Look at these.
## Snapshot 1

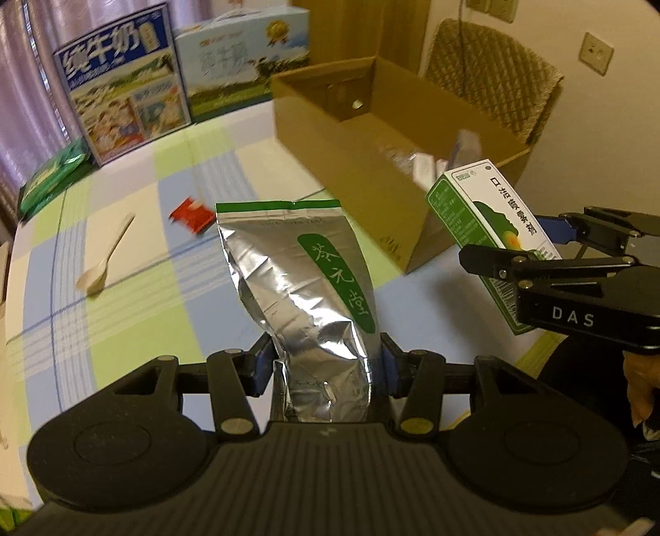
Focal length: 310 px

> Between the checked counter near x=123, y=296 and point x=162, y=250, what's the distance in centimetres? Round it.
8
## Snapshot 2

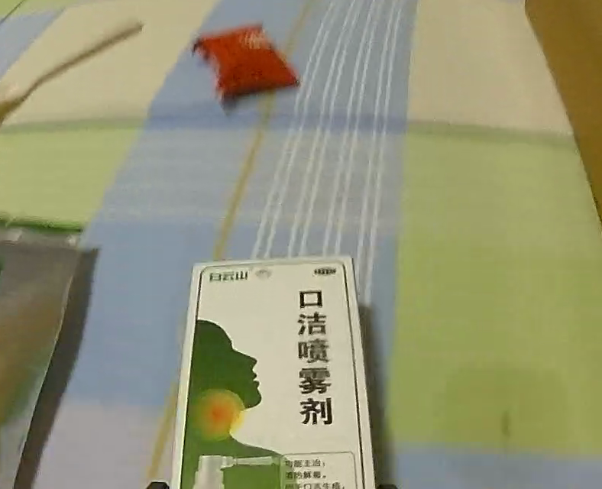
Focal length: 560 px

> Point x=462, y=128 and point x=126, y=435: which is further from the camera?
point x=462, y=128
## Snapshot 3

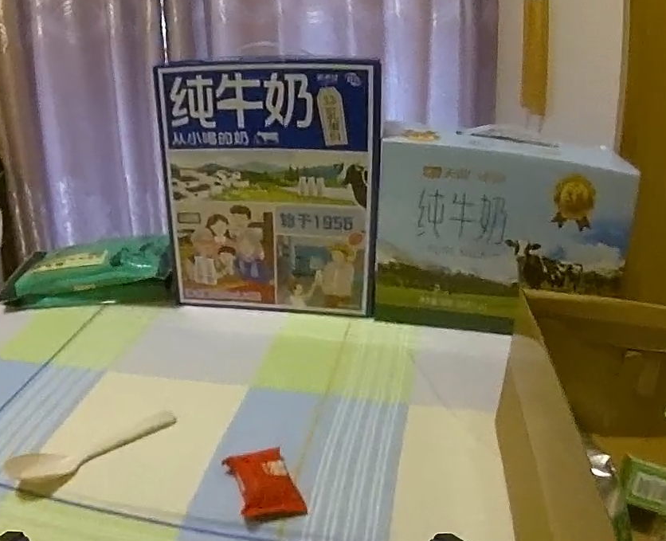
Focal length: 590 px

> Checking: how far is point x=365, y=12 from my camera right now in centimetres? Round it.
141
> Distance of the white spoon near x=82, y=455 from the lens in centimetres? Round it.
43
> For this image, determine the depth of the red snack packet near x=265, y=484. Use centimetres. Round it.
40
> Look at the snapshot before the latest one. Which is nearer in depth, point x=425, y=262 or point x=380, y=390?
point x=380, y=390
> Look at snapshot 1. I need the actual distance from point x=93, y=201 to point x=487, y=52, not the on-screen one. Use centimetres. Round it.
101
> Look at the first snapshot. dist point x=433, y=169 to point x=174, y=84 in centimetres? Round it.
49
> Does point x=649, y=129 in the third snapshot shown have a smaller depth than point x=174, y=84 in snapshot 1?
No
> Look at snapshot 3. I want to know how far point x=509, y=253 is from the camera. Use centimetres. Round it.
61
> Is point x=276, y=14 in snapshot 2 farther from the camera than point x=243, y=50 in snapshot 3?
No
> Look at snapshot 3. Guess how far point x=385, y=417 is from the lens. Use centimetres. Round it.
51
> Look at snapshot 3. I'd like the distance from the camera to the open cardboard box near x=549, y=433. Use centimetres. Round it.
33
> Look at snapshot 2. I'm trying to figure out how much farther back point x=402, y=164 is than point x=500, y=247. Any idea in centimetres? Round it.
4
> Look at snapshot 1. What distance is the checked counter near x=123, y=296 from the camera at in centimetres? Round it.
34
